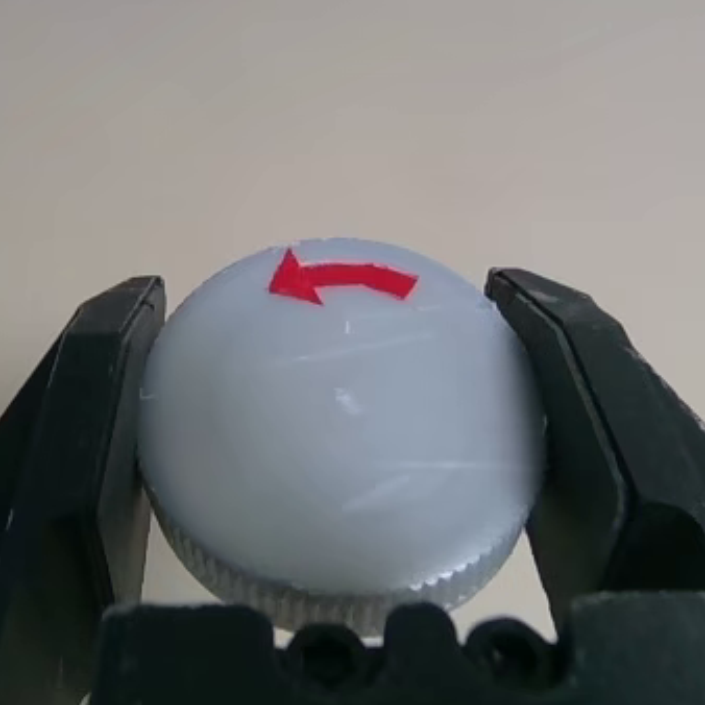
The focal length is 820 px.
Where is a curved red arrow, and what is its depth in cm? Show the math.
Position in the image: (343, 276)
Edge pixels: (273, 271), (409, 294)
Apparent size = √((409 − 273)² + (294 − 271)²) = 138 px
Physical size ≈ 1.9 cm
Distance from the camera = focal length × physical size ÷ apparent size = 820 × 1.9 ÷ 138 = 11.3 cm
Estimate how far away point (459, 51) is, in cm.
63.1
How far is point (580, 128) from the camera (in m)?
0.55
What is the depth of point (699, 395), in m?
0.38
